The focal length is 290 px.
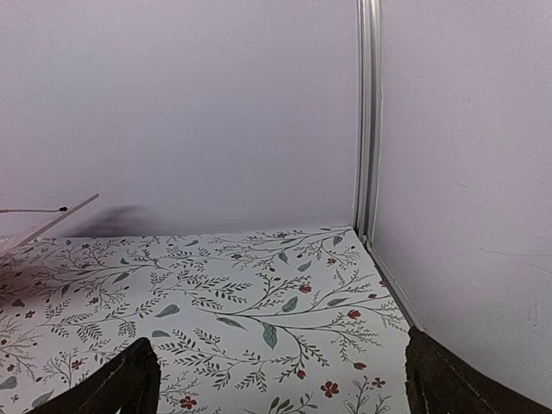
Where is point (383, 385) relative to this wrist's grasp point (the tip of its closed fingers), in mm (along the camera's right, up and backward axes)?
(95, -111, -126)

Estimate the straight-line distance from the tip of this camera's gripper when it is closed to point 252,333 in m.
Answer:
0.219

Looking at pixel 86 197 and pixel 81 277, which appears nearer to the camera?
pixel 81 277

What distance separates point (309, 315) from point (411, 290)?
152 millimetres

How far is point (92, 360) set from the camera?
24.2 cm

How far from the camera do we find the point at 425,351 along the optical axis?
0.080 metres

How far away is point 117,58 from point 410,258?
21.94 inches

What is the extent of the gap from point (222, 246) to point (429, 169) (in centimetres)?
32.7

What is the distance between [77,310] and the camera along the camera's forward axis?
12.23 inches

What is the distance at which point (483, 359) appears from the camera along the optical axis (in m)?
0.202

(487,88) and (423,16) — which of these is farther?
(423,16)

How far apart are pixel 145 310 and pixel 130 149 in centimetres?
28.2

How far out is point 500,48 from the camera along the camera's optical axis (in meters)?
0.172

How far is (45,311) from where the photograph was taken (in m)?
0.300

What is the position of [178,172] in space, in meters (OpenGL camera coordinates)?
(-0.170, 0.056, -0.485)

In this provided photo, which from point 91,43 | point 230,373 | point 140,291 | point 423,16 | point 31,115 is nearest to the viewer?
point 230,373

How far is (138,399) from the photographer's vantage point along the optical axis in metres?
0.077

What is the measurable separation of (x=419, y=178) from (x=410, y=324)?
0.184m

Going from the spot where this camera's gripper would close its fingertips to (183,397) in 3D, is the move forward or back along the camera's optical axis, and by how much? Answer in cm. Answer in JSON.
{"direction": "forward", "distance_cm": 12.3}

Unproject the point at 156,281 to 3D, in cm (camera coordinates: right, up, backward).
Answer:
(-16.9, -10.7, -38.0)

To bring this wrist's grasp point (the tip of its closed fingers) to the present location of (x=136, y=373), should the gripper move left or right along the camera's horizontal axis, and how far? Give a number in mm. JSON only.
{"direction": "left", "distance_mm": 47}

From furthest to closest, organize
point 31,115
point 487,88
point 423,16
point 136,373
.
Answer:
point 31,115, point 423,16, point 487,88, point 136,373

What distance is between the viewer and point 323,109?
0.465m

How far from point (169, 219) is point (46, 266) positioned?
0.828ft

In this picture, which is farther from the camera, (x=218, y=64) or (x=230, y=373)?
(x=218, y=64)

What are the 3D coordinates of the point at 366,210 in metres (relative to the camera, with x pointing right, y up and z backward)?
(0.162, -0.010, -0.515)

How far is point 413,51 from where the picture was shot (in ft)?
1.052
